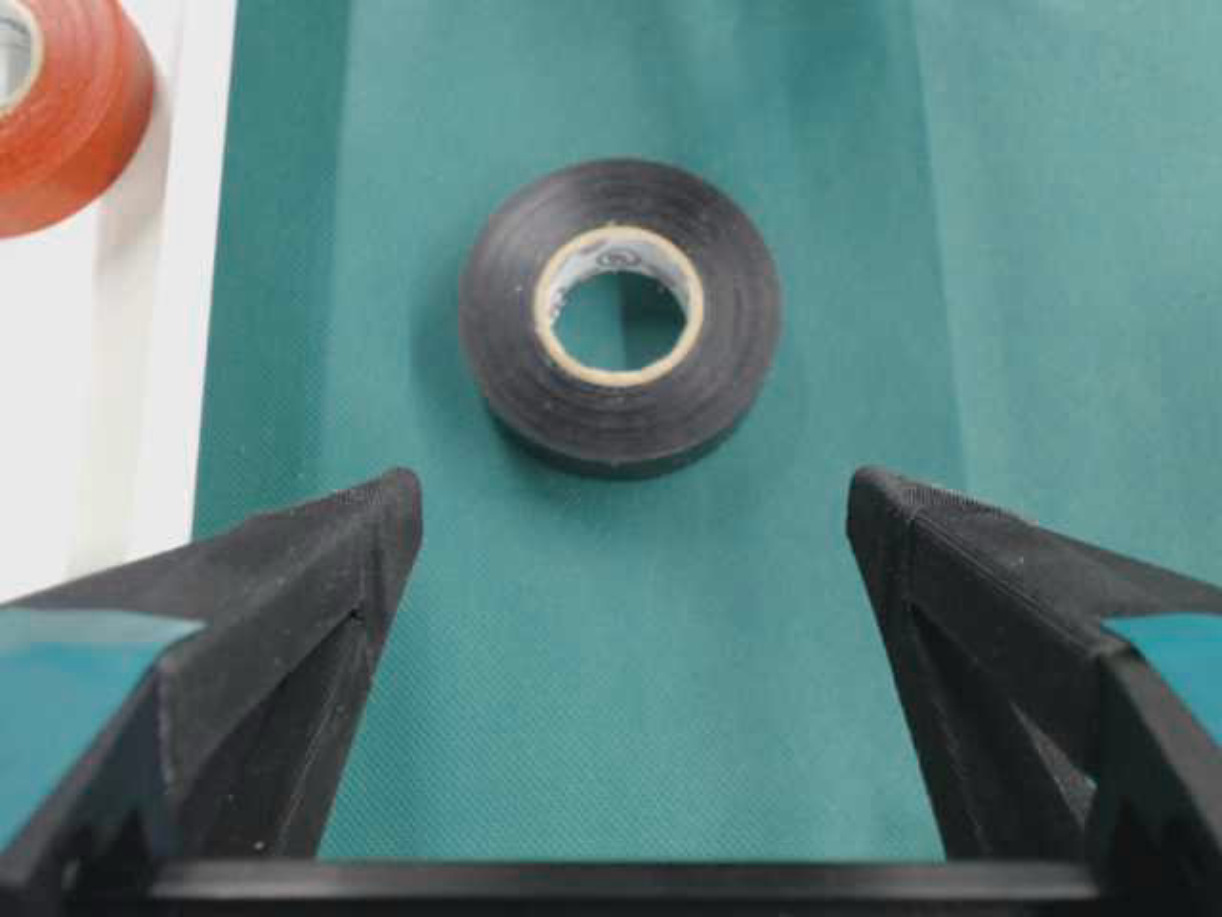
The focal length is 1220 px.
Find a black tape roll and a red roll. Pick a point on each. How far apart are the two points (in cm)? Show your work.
Black tape roll: at (613, 214), depth ≈ 26.7 cm
Red roll: at (69, 134), depth ≈ 27.3 cm
Offset across the image ≈ 12.4 cm
Depth offset = 27.3 - 26.7 = 0.6 cm
Straight-line distance = √(offset across the image² + depth offset²) = √(12.4² + 0.6²) = 12.4 cm
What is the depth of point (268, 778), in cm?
13.0
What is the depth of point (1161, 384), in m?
0.274
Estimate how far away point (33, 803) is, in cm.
9.2
